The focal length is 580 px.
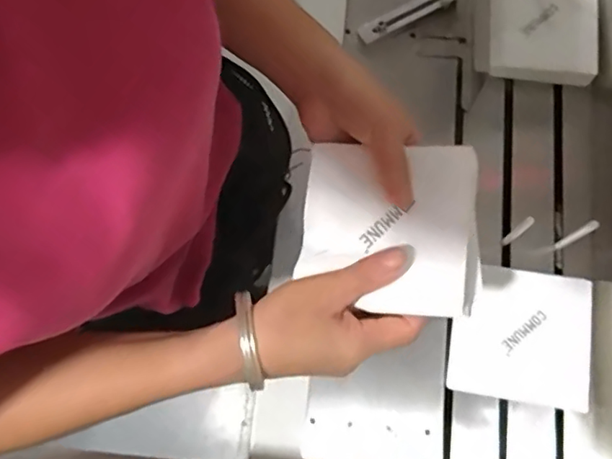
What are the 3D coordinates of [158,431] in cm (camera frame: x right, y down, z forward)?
(-13.2, 18.2, 53.5)

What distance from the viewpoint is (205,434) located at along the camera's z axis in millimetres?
533

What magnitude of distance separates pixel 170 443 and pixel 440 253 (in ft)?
1.030

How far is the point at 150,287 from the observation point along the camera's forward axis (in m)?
0.440

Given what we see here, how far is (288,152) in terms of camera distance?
1.772 ft

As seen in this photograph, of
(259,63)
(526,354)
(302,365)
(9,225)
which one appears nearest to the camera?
(9,225)

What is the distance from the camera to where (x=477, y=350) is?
520 millimetres

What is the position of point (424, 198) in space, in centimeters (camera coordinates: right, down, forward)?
(8.3, -2.2, 40.3)

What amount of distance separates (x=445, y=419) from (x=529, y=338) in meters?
0.105

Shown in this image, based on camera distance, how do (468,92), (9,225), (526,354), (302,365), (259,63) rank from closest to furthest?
(9,225)
(302,365)
(259,63)
(526,354)
(468,92)

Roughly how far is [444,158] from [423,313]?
0.109 meters

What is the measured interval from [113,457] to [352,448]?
218 millimetres

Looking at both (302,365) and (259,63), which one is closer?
(302,365)

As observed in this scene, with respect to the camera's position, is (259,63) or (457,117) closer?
(259,63)

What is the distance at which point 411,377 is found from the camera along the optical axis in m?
0.539

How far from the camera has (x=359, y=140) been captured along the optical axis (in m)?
0.403

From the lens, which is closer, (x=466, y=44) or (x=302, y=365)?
(x=302, y=365)

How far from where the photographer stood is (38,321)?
26.3 centimetres

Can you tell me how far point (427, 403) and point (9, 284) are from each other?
1.303 feet

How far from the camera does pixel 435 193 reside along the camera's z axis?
15.80 inches

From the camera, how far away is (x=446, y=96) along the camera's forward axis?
0.604 meters

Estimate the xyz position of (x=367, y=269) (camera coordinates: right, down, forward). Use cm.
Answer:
(3.9, 2.5, 36.8)

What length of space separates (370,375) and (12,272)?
374mm
